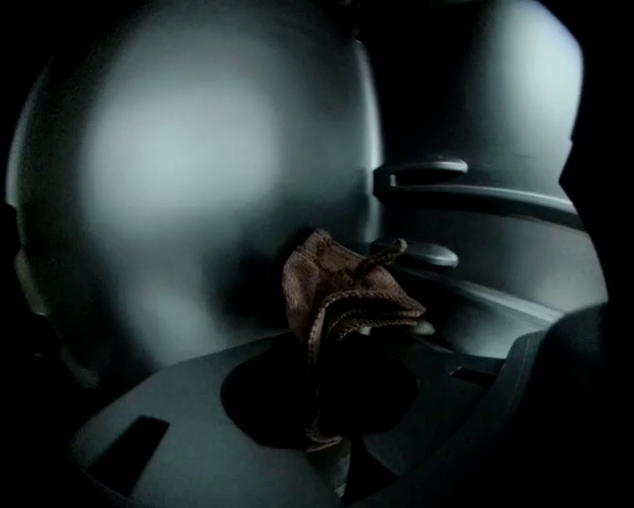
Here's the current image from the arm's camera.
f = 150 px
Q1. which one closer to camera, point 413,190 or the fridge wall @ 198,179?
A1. fridge wall @ 198,179

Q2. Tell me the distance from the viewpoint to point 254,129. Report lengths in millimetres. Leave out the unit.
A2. 72

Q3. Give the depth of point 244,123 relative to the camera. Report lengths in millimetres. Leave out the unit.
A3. 68

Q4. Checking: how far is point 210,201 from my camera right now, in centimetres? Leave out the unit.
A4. 7.2

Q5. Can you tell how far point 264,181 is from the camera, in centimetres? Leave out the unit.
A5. 8.5

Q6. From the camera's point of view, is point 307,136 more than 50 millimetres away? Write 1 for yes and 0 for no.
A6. 1

